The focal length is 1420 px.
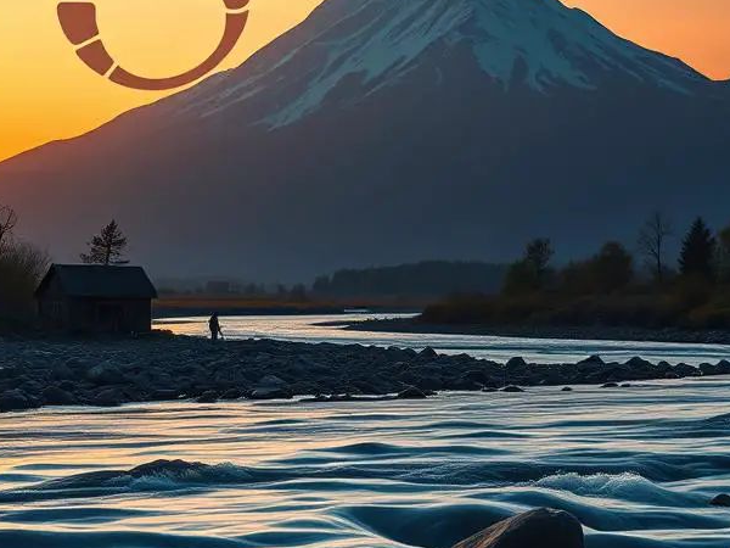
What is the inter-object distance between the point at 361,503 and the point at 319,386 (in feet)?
70.9

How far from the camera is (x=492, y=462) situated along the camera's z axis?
18999 millimetres

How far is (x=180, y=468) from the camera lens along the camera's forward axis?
1706 centimetres

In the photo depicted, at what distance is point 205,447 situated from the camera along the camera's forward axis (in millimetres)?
21344

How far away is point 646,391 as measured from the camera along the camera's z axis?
1448 inches

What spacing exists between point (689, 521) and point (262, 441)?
31.2ft

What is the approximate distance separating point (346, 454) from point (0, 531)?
8680mm

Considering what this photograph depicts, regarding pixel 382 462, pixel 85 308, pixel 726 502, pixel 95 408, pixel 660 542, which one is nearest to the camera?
pixel 660 542

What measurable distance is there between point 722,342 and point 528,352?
18181 millimetres

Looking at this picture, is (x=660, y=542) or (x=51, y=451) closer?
(x=660, y=542)

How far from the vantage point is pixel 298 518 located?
13.7 metres

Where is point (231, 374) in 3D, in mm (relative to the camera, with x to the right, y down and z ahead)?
(-3590, 2714, 38811)

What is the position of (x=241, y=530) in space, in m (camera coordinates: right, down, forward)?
(-1.09, 2.27, 12.75)

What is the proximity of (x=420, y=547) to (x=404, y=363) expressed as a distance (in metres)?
34.5

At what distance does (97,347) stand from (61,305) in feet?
38.9

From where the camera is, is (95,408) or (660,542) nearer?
(660,542)

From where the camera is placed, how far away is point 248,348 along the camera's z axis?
57160 mm

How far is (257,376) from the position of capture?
38549mm

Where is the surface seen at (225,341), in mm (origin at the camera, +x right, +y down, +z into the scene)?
(-6265, 3047, 64774)

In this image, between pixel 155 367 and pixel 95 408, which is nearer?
pixel 95 408

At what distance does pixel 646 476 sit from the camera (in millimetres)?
18379

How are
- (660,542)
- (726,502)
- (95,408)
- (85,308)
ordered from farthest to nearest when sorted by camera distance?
(85,308)
(95,408)
(726,502)
(660,542)

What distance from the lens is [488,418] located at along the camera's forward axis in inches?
1084
